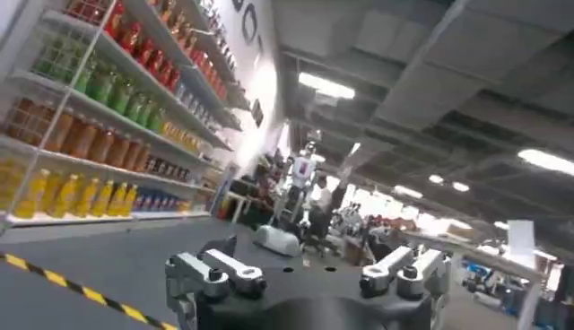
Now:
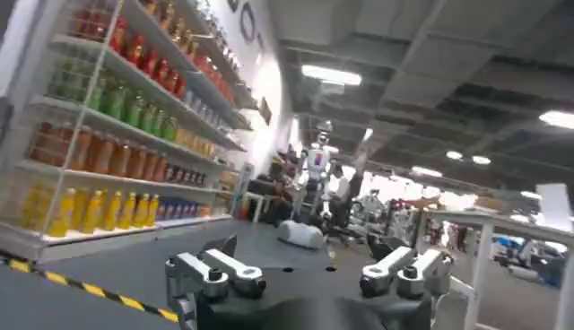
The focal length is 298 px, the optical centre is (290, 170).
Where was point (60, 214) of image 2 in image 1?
[29, 195]
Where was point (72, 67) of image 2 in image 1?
[62, 46]
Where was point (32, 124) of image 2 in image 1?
[12, 98]
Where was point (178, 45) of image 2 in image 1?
[175, 37]
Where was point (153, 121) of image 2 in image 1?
[141, 110]
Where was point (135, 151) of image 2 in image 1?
[119, 139]
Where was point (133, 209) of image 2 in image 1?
[108, 197]
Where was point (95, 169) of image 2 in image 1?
[73, 153]
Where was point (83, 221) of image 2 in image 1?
[54, 204]
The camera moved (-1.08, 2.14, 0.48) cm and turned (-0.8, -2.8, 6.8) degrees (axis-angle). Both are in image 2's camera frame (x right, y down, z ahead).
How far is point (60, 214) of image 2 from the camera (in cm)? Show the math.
In image 1: (29, 195)
Lens distortion: small
Corrected for the turn = (29, 195) rotated by (0.8, 2.8, -6.8) degrees = (58, 219)
Shift in y = 219 - 214 = 5 px, too small to triangulate
Depth by eye ≈ 147.9 cm
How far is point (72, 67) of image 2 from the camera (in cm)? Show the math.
In image 1: (62, 46)
Lens distortion: small
Corrected for the turn = (62, 46) rotated by (0.8, 2.8, -6.8) degrees = (70, 72)
Shift in y = 72 - 67 = 5 px, too small to triangulate
Depth by eye ≈ 145.8 cm
